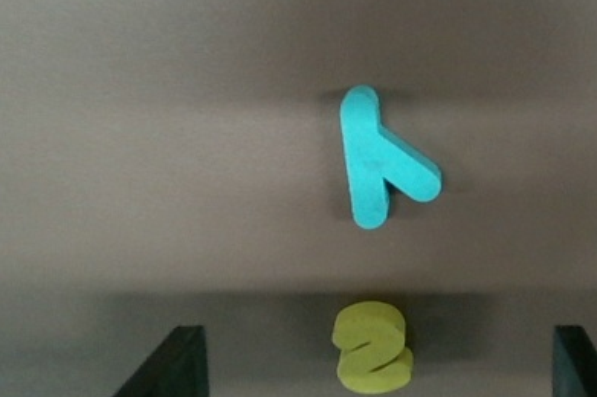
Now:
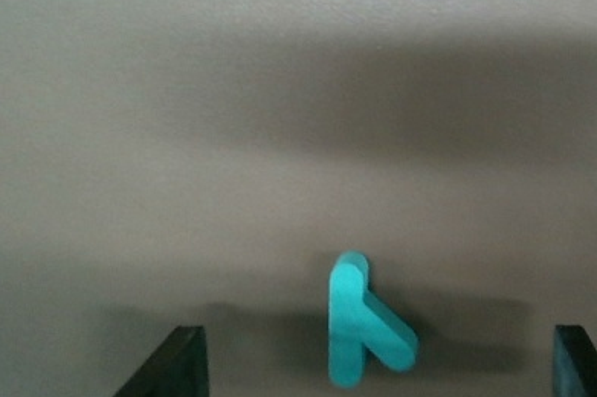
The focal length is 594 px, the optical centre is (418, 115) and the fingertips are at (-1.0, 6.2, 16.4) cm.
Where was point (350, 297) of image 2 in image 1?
[364, 129]
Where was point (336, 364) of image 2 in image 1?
[360, 203]
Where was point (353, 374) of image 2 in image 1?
[378, 213]
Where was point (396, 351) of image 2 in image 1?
[420, 180]
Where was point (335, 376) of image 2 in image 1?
[360, 218]
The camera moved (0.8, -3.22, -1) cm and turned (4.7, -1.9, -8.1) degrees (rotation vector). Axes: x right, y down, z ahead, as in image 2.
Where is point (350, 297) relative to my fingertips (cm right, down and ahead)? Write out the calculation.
Same point in image 1: (364, 129)
Lens distortion: small
Corrected for the turn = (364, 129) rotated by (-4.7, 1.9, 8.1) degrees = (379, 171)
Shift in y = 171 - 297 = -126 px
Pixels from centre = 171 - 115 = 56 px
Depth = (focal length * move down - pixels from centre * move ahead) / shift = (594 * (-3.22) - 56 * (-1)) / (-126) = (-1912.68 - (-56)) / (-126) = -1856.68 / (-126) = 14.7 cm
Right of the camera = (x - centre x) * depth / focal length = (350 - 418) * 14.7 / 594 = -1.7 cm
Down from the camera = (y - centre y) * depth / focal length = (297 - 115) * 14.7 / 594 = 4.5 cm
Offset = (right, down, depth) - fingertips = (-1.7, 4.5, 14.7) - (-1.0, 6.2, 16.4) = (-0.7, -1.7, -1.7) cm
Between the fingers? no
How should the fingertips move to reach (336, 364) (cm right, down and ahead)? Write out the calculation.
Same point in image 1: (360, 203)
Lens distortion: small
Corrected for the turn = (360, 203) rotated by (-4.7, 1.9, 8.1) degrees = (364, 245)
Shift in y = 245 - 364 = -119 px
Pixels from centre = 245 - 115 = 130 px
Depth = (focal length * move down - pixels from centre * move ahead) / shift = (594 * (-3.22) - 130 * (-1)) / (-119) = (-1912.68 - (-130)) / (-119) = -1782.68 / (-119) = 15.0 cm
Right of the camera = (x - centre x) * depth / focal length = (336 - 418) * 15.0 / 594 = -2.1 cm
Down from the camera = (y - centre y) * depth / focal length = (364 - 115) * 15.0 / 594 = 6.3 cm
Offset = (right, down, depth) - fingertips = (-2.1, 6.3, 15.0) - (-1.0, 6.2, 16.4) = (-1.1, 0.1, -1.4) cm
Between the fingers? yes
